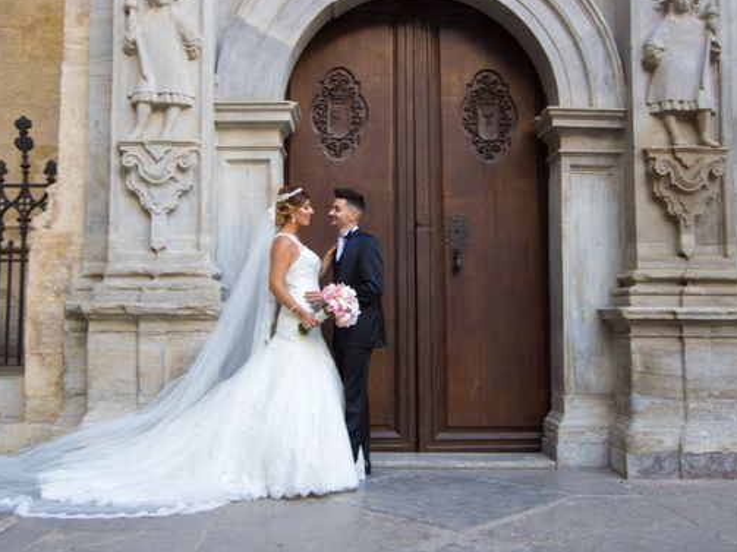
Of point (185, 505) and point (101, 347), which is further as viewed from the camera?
point (101, 347)

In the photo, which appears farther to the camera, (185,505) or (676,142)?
(676,142)

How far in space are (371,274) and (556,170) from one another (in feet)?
5.71

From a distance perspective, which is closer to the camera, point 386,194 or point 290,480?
point 290,480

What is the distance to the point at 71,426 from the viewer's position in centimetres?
533

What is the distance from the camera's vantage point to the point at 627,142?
18.5 feet

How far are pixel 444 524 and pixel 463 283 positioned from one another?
231cm

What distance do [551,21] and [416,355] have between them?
2686 mm

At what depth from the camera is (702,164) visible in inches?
215

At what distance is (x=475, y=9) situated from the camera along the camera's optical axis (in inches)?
241

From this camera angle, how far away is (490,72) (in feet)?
20.2

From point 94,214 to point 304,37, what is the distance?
202cm

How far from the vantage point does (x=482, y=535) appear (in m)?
3.88

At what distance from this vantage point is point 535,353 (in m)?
6.01

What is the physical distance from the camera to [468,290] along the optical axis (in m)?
5.99

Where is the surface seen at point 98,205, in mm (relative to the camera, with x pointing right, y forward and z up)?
(-1936, 5552, 505)

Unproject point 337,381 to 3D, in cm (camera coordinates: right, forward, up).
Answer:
(-20, 498, -67)

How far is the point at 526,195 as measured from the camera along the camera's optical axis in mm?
6068

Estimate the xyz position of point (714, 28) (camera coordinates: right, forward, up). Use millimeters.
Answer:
(2431, 5511, 1743)

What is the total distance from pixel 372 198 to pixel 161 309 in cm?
183

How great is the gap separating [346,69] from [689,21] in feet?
8.23
